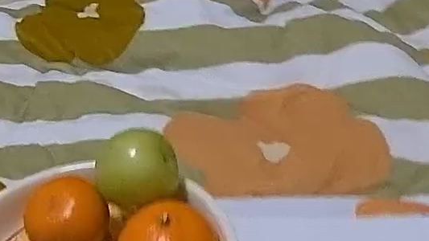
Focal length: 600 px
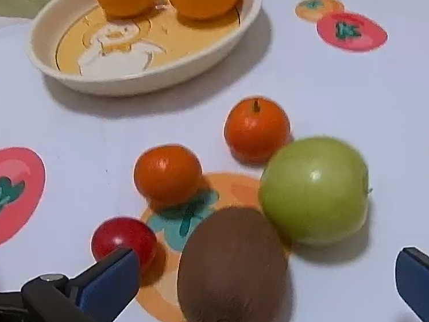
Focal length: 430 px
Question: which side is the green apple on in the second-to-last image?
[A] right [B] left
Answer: [B] left

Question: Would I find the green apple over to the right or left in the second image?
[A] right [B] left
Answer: [A] right

